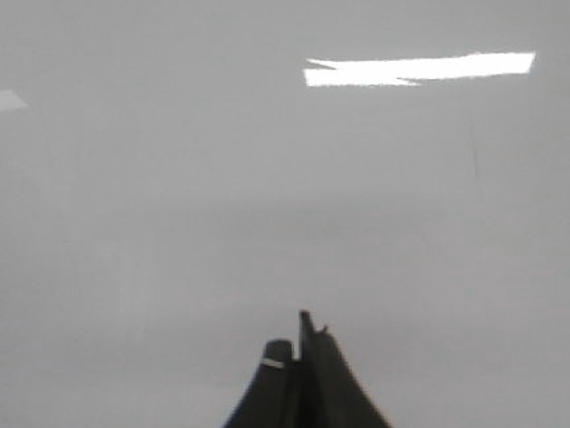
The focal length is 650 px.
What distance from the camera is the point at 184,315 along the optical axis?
1.191 ft

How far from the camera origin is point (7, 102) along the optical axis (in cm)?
35.8

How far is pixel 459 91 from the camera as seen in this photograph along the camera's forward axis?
12.82 inches

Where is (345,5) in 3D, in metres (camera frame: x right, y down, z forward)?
(0.031, -0.106, 0.331)

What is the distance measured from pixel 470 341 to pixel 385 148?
0.372ft

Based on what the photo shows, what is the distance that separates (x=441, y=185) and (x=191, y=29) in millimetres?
153

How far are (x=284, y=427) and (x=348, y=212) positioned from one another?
26.0 centimetres

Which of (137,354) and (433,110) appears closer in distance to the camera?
(433,110)

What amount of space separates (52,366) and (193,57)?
0.194 m

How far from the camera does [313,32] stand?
1.093ft

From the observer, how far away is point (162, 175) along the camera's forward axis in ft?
1.145

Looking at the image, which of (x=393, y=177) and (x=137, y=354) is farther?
(x=137, y=354)

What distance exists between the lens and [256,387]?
94 mm

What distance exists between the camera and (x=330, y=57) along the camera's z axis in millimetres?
333

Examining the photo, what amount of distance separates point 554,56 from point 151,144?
0.688ft

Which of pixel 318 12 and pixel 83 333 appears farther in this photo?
pixel 83 333

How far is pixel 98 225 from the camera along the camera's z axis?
358mm

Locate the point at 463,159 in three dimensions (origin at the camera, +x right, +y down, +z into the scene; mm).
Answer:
(91, -28, 329)

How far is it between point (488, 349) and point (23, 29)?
303mm

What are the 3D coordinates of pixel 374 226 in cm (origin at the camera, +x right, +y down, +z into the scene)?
(4.7, 0.7, 34.1)

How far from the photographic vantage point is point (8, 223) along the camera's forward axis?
0.366m
